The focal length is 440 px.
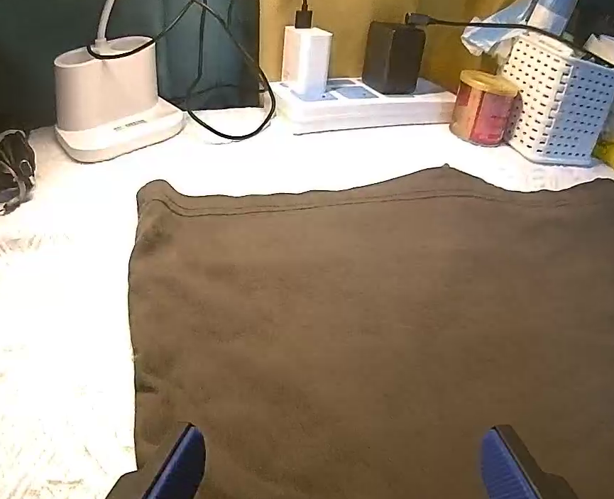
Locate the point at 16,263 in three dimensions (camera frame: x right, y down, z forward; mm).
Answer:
(-168, 1, 211)

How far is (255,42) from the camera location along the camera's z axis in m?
0.368

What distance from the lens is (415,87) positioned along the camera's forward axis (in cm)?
38.8

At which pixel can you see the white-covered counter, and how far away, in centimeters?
[14, 345], 17.1 centimeters

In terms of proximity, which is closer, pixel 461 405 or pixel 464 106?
pixel 461 405

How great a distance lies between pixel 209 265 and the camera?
21.3 cm

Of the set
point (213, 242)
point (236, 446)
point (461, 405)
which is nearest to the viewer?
point (236, 446)

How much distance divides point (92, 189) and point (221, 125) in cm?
13.0

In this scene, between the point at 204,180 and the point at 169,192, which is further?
the point at 204,180

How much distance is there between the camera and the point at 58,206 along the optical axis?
255 millimetres

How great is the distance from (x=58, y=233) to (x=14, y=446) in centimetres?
13.6

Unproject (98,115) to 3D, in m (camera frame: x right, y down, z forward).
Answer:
(-0.172, -0.115, 0.320)

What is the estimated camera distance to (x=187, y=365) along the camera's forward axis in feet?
0.556

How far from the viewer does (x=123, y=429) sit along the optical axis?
0.149m

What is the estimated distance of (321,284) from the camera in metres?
0.207

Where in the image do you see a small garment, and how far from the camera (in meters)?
[419, 359], 0.182 meters

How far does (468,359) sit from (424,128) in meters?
0.271

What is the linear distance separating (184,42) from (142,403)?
0.318 meters

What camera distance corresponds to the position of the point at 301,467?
13.8cm
